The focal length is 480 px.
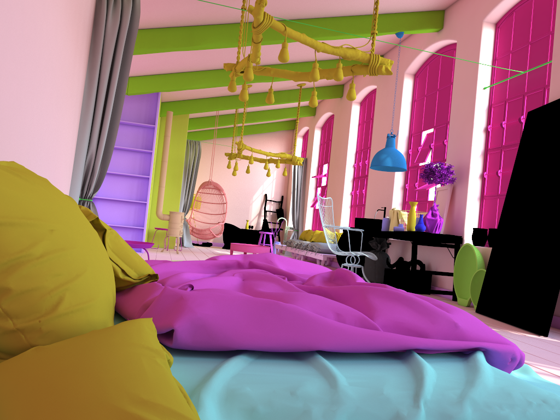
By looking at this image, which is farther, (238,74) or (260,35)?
(238,74)

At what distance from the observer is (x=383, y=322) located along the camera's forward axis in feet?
6.04

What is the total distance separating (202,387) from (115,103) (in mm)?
3738

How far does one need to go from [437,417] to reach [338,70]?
3867 mm

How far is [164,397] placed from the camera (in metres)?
1.02

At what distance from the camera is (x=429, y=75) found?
782 centimetres

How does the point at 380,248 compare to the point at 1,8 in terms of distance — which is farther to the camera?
the point at 380,248

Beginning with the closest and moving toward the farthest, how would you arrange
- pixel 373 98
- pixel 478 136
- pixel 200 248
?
pixel 478 136 → pixel 373 98 → pixel 200 248

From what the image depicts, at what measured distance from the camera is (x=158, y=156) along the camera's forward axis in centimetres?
1102

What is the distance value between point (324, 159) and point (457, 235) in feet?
22.0

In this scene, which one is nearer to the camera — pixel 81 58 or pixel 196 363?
pixel 196 363

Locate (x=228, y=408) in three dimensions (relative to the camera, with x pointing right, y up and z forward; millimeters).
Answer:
(-137, -512, 1284)

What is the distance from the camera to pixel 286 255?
12972mm

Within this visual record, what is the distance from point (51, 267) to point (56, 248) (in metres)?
0.06

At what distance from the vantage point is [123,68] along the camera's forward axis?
4.47 m

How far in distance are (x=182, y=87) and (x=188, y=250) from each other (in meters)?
4.27

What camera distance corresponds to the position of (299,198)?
13372mm

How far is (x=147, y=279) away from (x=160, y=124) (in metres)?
9.39

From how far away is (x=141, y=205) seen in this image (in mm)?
9034

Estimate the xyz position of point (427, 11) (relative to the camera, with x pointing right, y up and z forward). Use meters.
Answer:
(2.16, 2.98, 7.07)

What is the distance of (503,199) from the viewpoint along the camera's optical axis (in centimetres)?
579

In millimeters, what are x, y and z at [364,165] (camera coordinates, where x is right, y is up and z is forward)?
(1738, 1021, 9978)

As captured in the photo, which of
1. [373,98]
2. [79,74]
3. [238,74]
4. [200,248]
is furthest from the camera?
[200,248]
